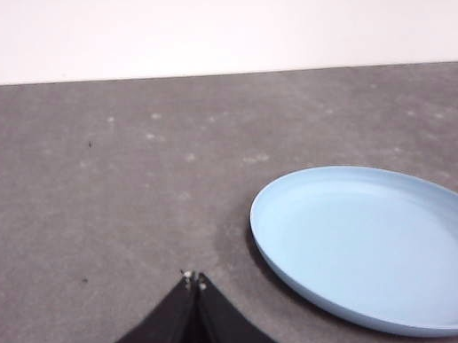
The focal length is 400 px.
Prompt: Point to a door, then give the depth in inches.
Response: Door not found.

